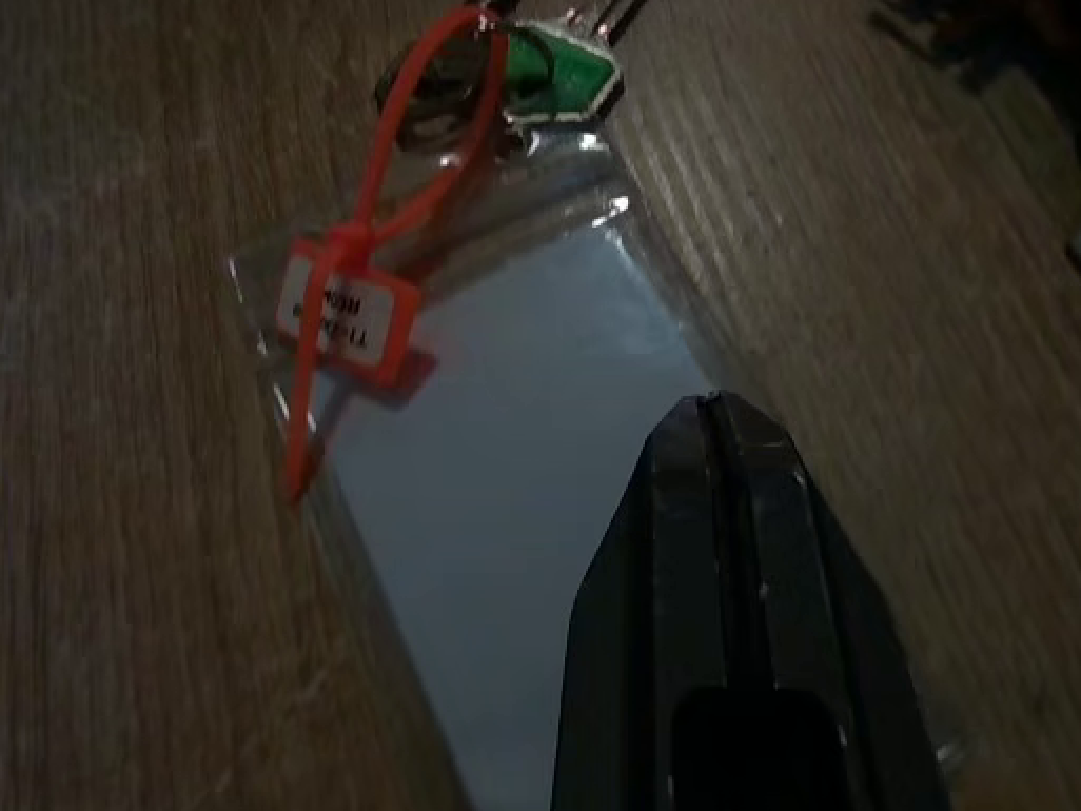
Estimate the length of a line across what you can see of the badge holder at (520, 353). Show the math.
Physical size ≈ 9.1 cm
Edges: (379, 685), (608, 146)
Apparent size = √((608 − 379)² + (685 − 146)²) = 586 px
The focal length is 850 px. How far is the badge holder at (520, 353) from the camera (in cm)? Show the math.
Depth = focal length × physical size ÷ apparent size = 850 × 9.1 ÷ 586 = 13.2 cm
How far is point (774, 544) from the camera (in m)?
0.075
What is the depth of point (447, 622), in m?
0.114
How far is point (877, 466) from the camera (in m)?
0.122
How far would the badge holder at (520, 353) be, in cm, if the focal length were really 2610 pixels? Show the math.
Depth = focal length × physical size ÷ apparent size = 2610 × 9.1 ÷ 586 = 40.5 cm
